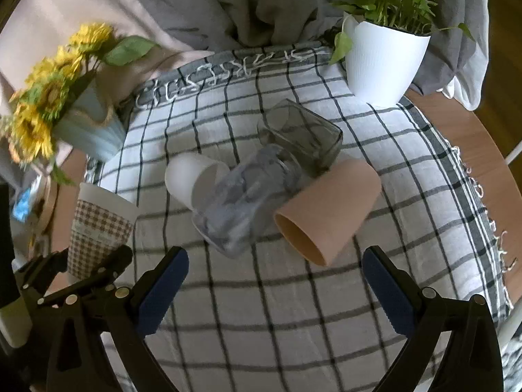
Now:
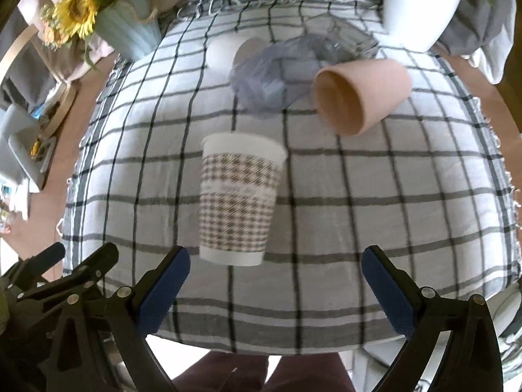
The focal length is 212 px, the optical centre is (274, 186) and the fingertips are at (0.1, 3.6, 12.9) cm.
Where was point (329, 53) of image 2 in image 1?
[287, 175]
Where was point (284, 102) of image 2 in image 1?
[251, 240]
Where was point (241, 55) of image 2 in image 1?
[199, 194]
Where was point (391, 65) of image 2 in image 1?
[355, 176]
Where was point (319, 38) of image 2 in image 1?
[276, 153]
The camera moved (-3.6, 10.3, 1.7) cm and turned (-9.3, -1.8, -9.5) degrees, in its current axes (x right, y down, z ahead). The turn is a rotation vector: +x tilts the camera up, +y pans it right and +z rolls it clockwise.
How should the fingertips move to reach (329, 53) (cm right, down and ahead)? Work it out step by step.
In image 1: (287, 175)
Lens distortion: too large to triangulate
Depth by eye ≈ 19.5 cm
Right of the camera ≈ 6.0 cm
Down from the camera ≈ -14.7 cm
From the fingertips = (right, down, depth) - fingertips = (6.0, -14.7, 19.5) - (0.1, 3.6, 12.9) = (5.9, -18.3, 6.6) cm
Between the fingers? no
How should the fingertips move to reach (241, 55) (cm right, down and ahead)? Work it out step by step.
In image 1: (199, 194)
Lens distortion: too large to triangulate
Depth by eye ≈ 19.9 cm
Right of the camera ≈ -3.6 cm
Down from the camera ≈ -14.4 cm
From the fingertips = (right, down, depth) - fingertips = (-3.6, -14.4, 19.9) - (0.1, 3.6, 12.9) = (-3.7, -18.0, 7.0) cm
Between the fingers? no
